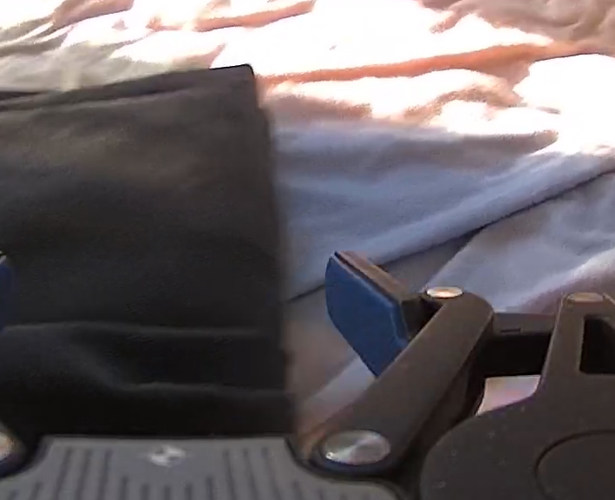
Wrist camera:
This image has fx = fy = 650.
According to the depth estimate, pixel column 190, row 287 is 23.5 centimeters from the camera.
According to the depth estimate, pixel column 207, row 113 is 30.0 centimeters from the camera.
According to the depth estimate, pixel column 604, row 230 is 31.6 centimeters from the camera.
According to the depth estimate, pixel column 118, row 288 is 22.8 centimeters from the camera.
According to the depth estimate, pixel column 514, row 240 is 30.8 centimeters from the camera.
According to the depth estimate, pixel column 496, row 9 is 48.3 centimeters from the camera.
